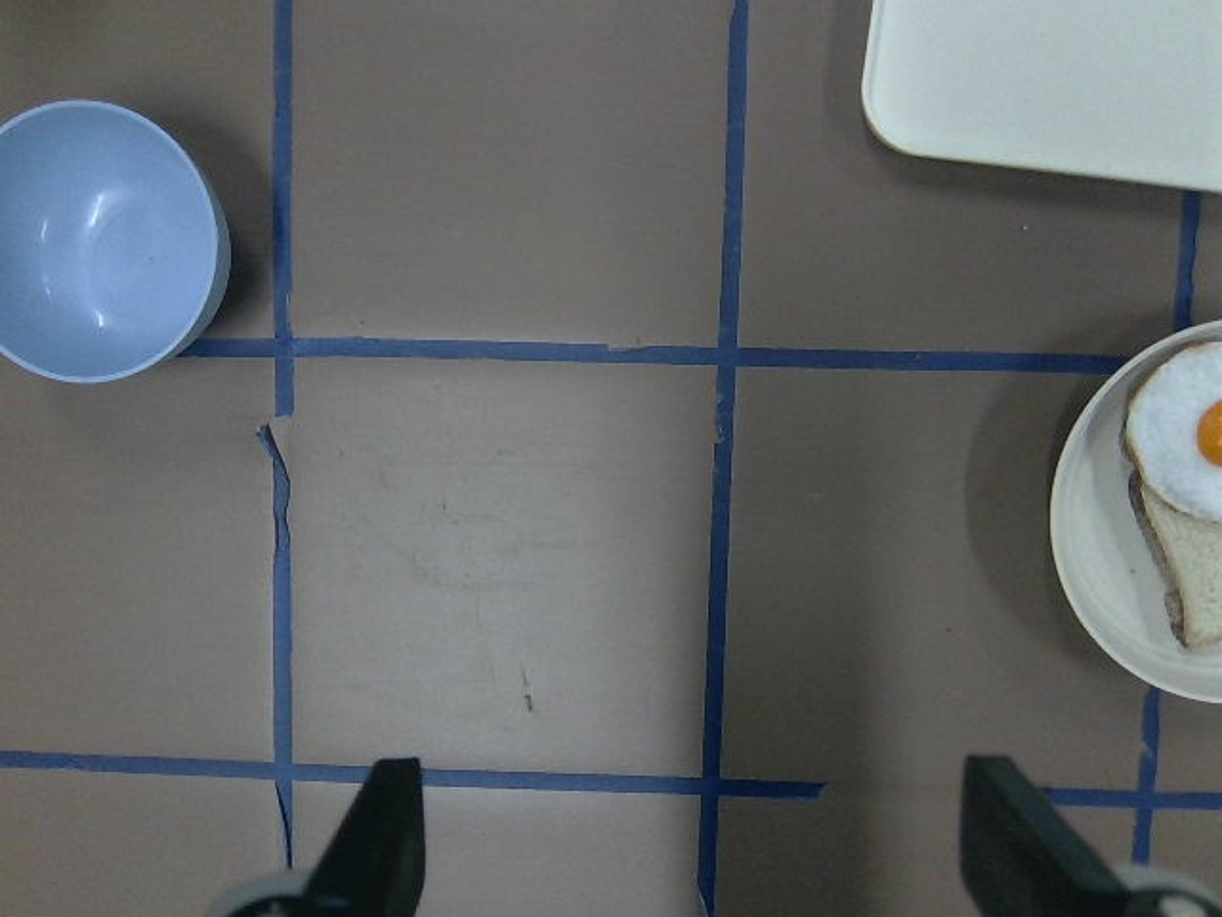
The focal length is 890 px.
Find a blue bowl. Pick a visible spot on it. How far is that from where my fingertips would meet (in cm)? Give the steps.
Where the fingertips would meet: at (684, 779), depth ≈ 16.0 cm
Blue bowl: at (105, 237), depth ≈ 46.7 cm
Forward = object depth - fingertip depth = 46.7 - 16.0 = 30.7 cm
Right of the fingertips ≈ -28.2 cm
Down from the fingertips ≈ -17.6 cm
Straight-line distance = √(forward² + right² + down²) = √(30.7² + (-28.2)² + (-17.6)²) = 45.2 cm
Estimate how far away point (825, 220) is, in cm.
46.8
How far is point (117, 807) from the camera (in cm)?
50.0
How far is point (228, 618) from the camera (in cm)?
49.0
